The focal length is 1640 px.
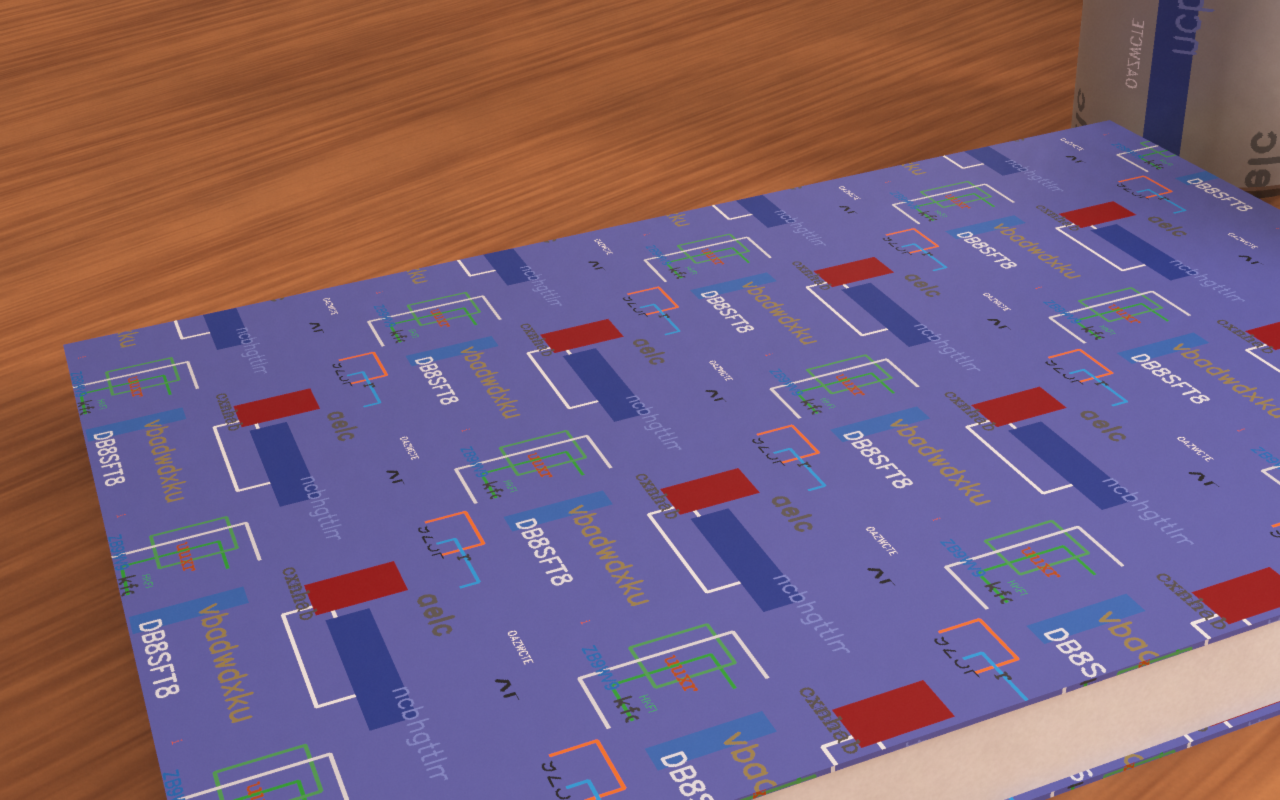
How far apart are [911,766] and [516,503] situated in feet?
0.254

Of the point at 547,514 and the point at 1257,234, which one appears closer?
the point at 547,514

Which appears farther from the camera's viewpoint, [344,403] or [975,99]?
[975,99]

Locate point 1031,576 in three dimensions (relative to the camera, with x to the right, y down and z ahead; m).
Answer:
(0.056, 0.025, 0.236)

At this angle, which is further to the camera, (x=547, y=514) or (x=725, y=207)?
(x=725, y=207)

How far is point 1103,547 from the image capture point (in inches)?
9.48

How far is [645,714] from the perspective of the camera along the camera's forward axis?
21.4 centimetres

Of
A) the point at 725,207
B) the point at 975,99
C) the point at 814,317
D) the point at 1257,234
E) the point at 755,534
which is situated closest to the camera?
the point at 755,534

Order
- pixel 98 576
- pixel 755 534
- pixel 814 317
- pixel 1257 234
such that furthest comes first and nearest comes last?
pixel 1257 234 → pixel 814 317 → pixel 98 576 → pixel 755 534

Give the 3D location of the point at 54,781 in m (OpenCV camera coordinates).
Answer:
(-0.085, 0.055, 0.236)

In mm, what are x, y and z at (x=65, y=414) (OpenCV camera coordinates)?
(-115, 3, 326)

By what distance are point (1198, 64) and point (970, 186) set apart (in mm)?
64

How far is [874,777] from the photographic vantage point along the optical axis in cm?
21.1

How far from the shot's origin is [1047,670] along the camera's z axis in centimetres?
21.8

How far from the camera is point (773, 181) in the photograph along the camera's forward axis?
0.410 m

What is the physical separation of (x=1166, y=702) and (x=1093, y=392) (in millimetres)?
67

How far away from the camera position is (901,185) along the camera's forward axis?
35.6 centimetres

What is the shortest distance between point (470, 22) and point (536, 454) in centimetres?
29.5

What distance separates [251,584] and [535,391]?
66 millimetres

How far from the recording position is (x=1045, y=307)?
30.5cm

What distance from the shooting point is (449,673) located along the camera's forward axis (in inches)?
8.78

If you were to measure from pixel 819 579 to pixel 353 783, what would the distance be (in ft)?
0.240

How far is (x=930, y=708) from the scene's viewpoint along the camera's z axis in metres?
0.213
